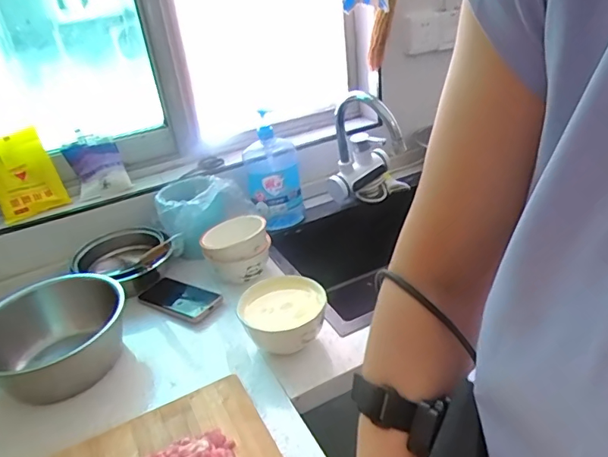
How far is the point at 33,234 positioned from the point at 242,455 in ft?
2.02

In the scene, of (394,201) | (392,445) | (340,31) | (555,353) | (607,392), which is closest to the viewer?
(607,392)

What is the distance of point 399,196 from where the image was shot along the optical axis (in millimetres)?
1155

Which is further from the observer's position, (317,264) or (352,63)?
(352,63)

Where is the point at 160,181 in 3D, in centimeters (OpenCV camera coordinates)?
(-31.4, -10.2, 103.2)

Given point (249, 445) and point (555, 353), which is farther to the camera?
point (249, 445)

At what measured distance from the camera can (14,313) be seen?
768 millimetres

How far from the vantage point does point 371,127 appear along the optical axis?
1.24 meters

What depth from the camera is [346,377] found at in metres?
0.71

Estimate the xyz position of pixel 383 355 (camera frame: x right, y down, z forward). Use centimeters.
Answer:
(5.8, 9.3, 34.5)

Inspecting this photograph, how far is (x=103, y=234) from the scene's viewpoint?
3.179ft

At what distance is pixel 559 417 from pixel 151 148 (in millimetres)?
972

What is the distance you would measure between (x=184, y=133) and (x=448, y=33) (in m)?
0.68

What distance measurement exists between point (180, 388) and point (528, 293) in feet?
2.02

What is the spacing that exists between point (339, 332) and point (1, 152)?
2.287 ft

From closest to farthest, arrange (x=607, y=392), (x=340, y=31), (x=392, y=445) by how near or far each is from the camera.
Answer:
1. (x=607, y=392)
2. (x=392, y=445)
3. (x=340, y=31)

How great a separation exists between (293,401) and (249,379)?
74 mm

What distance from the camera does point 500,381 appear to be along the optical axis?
26.5 centimetres

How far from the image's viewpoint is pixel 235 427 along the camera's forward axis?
0.61 m

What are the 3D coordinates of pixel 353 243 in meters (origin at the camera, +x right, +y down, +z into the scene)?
(0.117, 0.035, 1.117)

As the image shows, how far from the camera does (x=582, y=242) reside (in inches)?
8.17

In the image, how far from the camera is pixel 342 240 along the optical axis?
111.3cm
